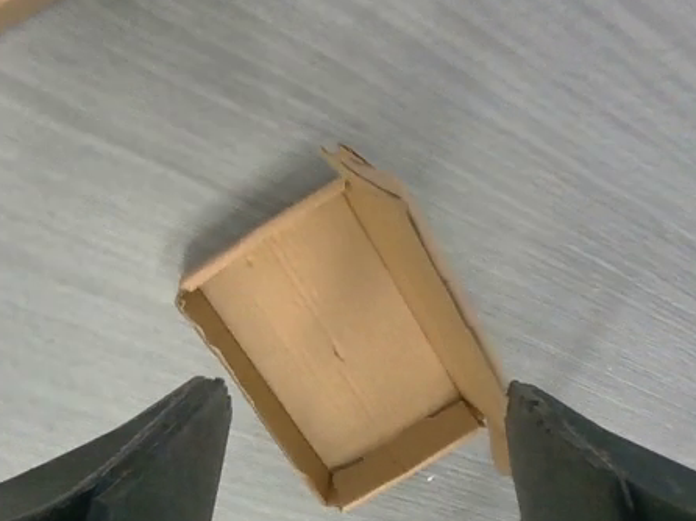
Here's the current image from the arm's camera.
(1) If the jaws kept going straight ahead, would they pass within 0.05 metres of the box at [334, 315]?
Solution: No
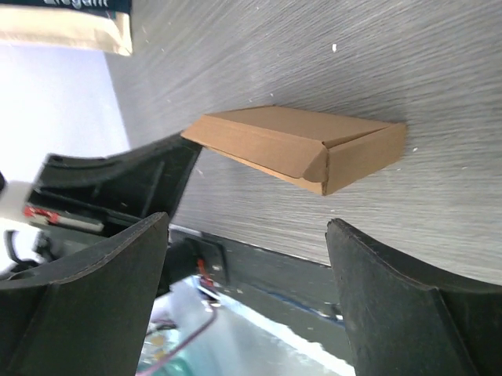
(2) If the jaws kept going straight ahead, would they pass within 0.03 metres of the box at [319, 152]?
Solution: No
